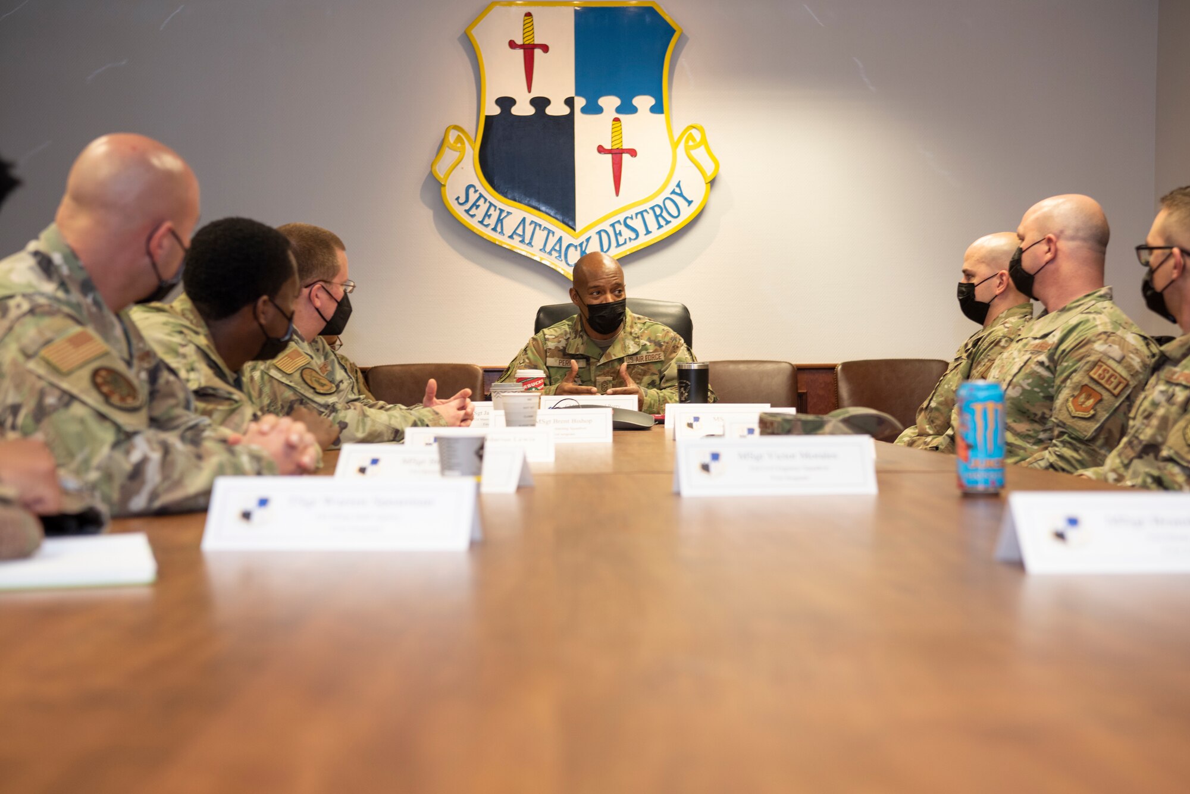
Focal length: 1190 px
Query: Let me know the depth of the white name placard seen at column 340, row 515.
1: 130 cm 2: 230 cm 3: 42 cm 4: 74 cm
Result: 1
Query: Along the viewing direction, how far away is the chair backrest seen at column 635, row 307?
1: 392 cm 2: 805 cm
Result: 1
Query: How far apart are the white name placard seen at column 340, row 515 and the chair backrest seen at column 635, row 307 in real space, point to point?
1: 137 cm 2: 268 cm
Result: 2
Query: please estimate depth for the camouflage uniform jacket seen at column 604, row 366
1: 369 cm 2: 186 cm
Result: 1
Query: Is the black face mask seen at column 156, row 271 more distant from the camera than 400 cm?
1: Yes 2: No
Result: 2
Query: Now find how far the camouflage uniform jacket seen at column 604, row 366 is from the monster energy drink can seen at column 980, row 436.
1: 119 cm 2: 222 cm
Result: 2
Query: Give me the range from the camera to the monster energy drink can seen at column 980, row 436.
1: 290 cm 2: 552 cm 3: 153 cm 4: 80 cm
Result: 3
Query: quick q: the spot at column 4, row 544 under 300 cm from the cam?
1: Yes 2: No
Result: 1
